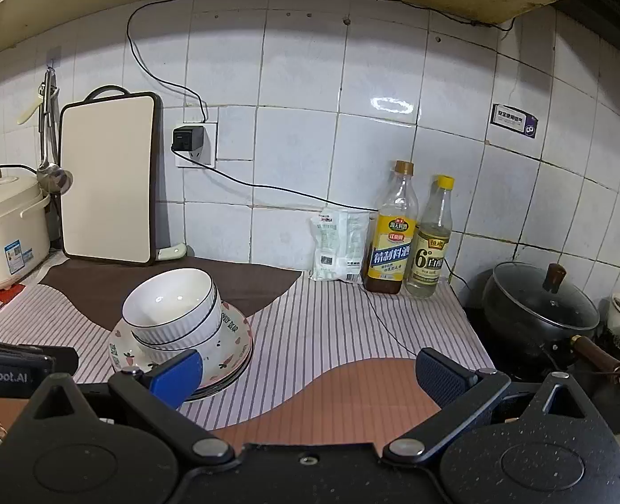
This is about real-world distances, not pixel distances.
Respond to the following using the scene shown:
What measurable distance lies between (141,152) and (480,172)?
693mm

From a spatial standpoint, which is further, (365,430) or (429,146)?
(429,146)

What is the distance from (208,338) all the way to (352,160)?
43.1cm

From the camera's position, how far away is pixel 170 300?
39.9cm

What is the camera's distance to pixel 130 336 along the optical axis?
41.5 cm

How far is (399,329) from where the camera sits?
1.844ft

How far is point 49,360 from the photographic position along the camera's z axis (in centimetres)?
12.7

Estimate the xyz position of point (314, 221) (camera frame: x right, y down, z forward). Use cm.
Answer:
(0.8, -6.1, 66.6)

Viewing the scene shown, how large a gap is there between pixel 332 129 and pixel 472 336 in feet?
1.536

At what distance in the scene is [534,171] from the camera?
23.64 inches

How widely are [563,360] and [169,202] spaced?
0.838 metres

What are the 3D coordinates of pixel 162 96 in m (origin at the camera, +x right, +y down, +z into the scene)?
(-0.297, -0.320, 0.579)

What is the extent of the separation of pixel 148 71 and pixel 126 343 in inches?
20.73

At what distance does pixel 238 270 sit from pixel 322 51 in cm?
47.1

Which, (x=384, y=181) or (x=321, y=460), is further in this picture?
(x=384, y=181)

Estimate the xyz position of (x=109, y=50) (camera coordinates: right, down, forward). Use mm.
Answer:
(-428, -444, 526)

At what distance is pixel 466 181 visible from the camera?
2.062 ft

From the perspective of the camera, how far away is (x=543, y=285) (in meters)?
0.531

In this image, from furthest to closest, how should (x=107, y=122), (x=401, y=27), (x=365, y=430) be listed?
(x=107, y=122), (x=401, y=27), (x=365, y=430)

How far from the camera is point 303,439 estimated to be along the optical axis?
343 mm

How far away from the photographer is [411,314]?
23.97 inches

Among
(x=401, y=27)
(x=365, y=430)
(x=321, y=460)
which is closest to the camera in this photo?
(x=321, y=460)
